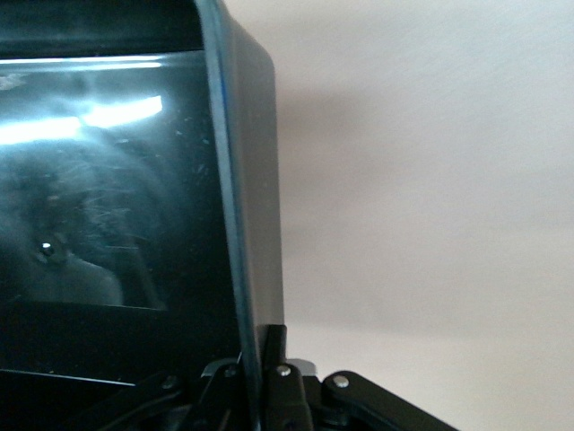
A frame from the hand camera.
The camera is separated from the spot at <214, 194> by 20.9 centimetres.
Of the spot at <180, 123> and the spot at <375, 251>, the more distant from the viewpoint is the spot at <375, 251>.
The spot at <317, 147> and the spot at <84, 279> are 20.3 centimetres apart.
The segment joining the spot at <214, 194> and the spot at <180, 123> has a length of 4.5 centimetres.
